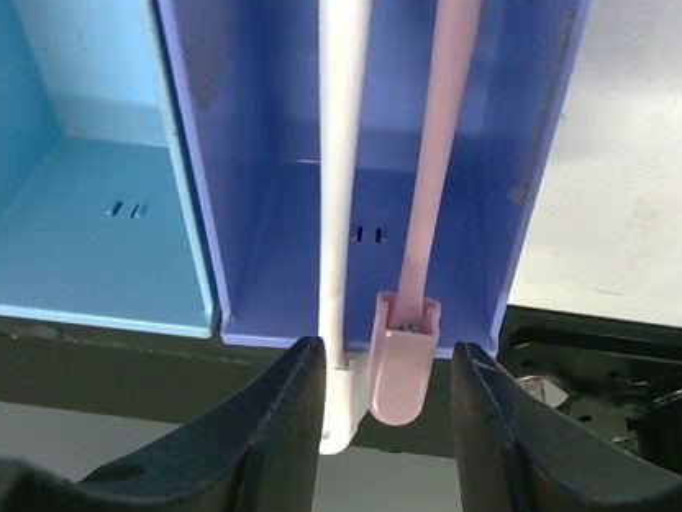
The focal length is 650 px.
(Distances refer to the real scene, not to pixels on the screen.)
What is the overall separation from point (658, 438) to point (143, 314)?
8.79 inches

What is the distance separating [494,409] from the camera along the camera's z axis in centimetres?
9.4

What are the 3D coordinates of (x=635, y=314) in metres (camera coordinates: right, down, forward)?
(0.125, 0.025, 0.263)

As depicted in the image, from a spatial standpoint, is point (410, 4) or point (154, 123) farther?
point (154, 123)

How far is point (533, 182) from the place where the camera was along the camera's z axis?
13.3 cm

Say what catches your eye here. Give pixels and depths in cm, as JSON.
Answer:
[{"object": "purple bin", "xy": [261, 207], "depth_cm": 19.9}]

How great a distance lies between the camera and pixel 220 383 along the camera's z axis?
0.341 meters

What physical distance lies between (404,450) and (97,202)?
0.775 ft

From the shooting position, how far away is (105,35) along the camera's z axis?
200 millimetres

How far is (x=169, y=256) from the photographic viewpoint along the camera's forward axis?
7.55 inches

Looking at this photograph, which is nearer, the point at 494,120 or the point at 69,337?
the point at 494,120

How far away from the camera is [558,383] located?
0.281 meters

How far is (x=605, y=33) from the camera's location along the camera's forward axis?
18.0 cm

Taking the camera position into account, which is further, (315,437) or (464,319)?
(464,319)

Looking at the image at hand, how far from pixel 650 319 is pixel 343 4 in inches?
7.77

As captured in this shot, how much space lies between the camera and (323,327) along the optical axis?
16.5 cm

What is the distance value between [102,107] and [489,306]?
141 millimetres

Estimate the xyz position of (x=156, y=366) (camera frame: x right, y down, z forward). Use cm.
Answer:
(-9.3, 5.6, 33.6)
